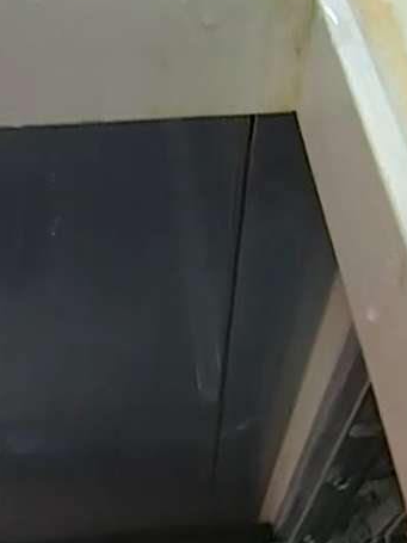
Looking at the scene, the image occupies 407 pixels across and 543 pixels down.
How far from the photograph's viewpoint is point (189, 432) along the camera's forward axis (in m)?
0.675

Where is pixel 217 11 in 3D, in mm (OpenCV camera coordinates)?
(4, -77, 198)

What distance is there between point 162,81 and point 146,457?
0.513m

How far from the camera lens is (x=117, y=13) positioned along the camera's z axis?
0.195 meters

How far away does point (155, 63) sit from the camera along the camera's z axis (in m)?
0.213

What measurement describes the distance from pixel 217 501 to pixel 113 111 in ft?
1.754

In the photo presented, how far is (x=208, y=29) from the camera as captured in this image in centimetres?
20.4

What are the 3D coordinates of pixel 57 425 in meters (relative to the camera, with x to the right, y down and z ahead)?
(-0.135, 0.144, 0.665)

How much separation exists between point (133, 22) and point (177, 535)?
55.7 centimetres

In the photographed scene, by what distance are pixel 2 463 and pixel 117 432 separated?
4.16 inches

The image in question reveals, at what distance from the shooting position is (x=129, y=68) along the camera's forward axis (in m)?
0.212

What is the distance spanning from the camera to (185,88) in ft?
0.728

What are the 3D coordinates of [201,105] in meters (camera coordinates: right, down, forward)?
(0.000, -0.056, 0.228)

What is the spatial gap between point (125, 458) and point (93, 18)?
1.767ft

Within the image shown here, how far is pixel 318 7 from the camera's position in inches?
7.75

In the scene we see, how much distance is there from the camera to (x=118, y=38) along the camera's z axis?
20.2 centimetres

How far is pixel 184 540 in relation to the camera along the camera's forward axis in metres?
0.658
